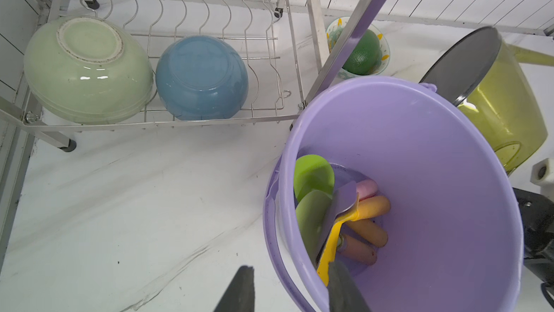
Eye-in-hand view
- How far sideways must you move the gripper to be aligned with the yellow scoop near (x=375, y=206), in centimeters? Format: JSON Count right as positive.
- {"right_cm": 12.2}
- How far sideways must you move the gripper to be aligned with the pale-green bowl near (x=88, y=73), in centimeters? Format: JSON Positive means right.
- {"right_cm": -18.3}
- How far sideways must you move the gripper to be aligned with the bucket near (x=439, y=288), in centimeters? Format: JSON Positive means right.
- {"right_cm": 15.1}
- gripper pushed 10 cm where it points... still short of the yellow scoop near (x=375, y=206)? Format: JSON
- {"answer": true}
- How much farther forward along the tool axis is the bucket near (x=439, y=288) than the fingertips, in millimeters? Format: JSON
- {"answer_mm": 82}
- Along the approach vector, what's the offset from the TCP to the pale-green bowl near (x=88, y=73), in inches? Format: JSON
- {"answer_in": 6.4}
